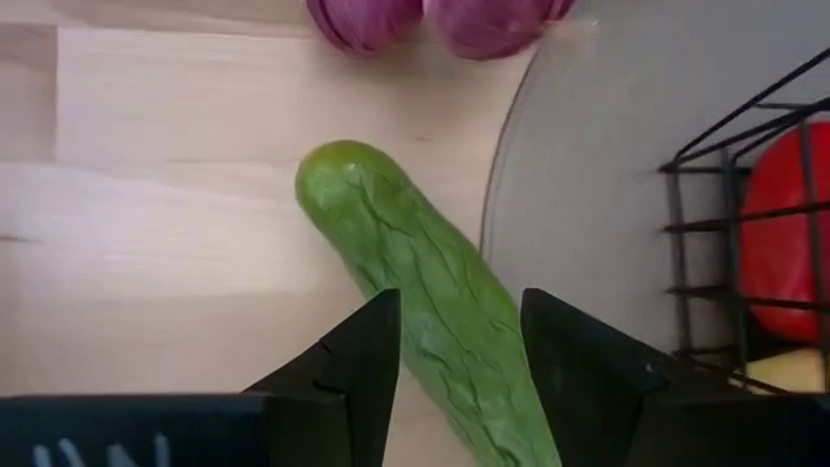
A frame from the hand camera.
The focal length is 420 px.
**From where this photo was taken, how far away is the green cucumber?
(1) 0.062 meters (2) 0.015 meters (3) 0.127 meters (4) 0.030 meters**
3

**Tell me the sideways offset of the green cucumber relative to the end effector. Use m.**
Left by 0.014 meters.

